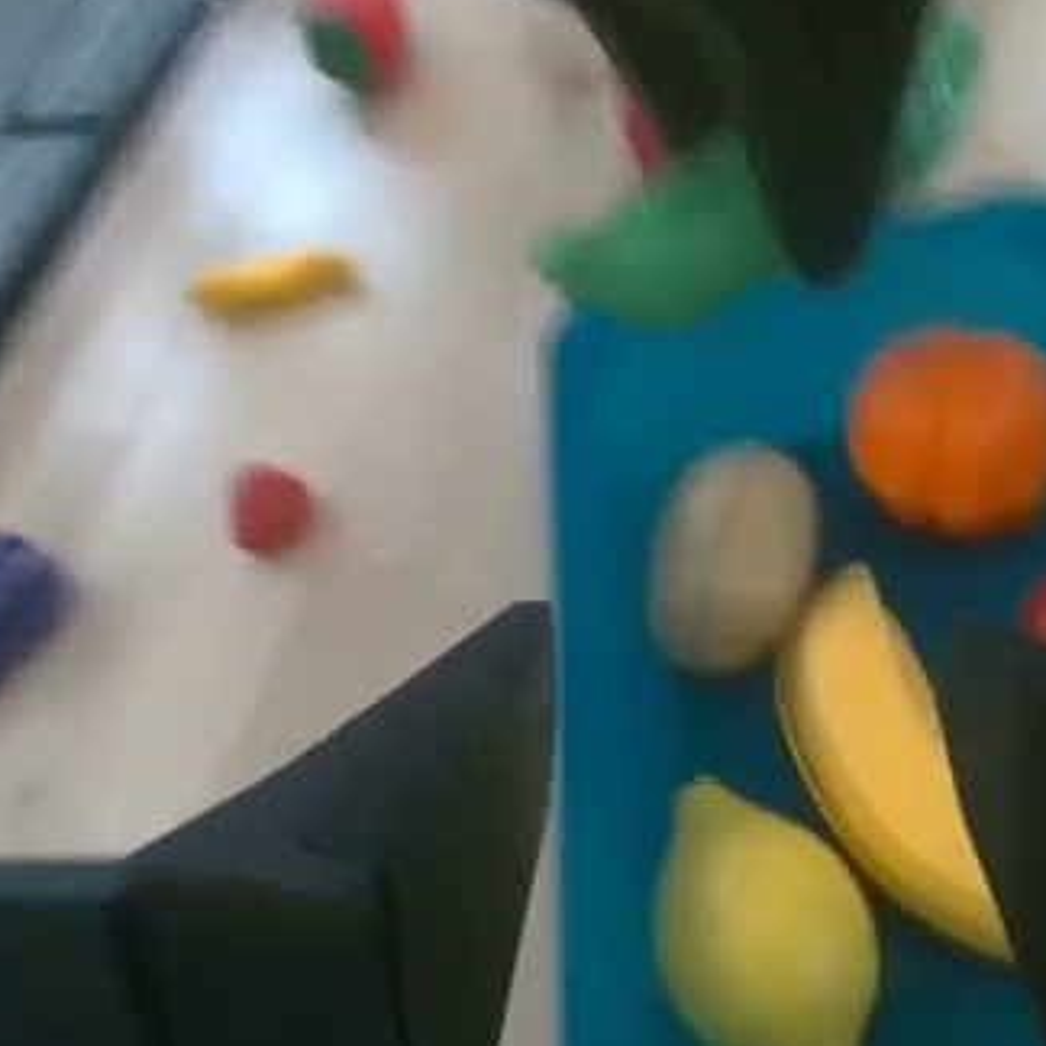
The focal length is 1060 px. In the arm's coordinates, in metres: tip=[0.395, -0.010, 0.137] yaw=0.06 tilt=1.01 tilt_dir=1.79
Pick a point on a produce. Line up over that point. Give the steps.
Produce: at (766, 947)
Where the gripper would land: (841, 949)
Offset right in the image ~ -0.014 m
Offset up in the image ~ 0.001 m
Image right, in the arm's axes = (cos(yaw), sin(yaw)) = (cos(0.06), sin(0.06)) = (0.998, 0.060)
Image up, in the arm's axes = (-sin(yaw), cos(yaw)) = (-0.060, 0.998)
Move = offset right * image right + offset up * image up = -0.014 * (0.998, 0.060) + 0.001 * (-0.060, 0.998) = (-0.014, 0.000) m
Target = tip + move = (0.395, -0.010) + (-0.014, 0.000) = (0.381, -0.010) m
Distance to move = sqrt((-0.014)**2 + 0.000**2) = 0.014 m
Lined up before the move (within 0.02 m)? 0.014 < 0.02, so yes
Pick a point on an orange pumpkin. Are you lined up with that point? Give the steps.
Orange pumpkin: at (960, 434)
Where the gripper would land: (841, 949)
Offset right in the image ~ 0.040 m
Offset up in the image ~ 0.107 m
Image right, in the arm's axes = (cos(yaw), sin(yaw)) = (cos(0.06), sin(0.06)) = (0.998, 0.060)
Image up, in the arm's axes = (-sin(yaw), cos(yaw)) = (-0.060, 0.998)
Move = offset right * image right + offset up * image up = 0.040 * (0.998, 0.060) + 0.107 * (-0.060, 0.998) = (0.034, 0.109) m
Target = tip + move = (0.395, -0.010) + (0.034, 0.109) = (0.429, 0.099) m
Distance to move = sqrt(0.034**2 + 0.109**2) = 0.114 m
Lined up (within 0.02 m)? 0.114 >= 0.02, so no
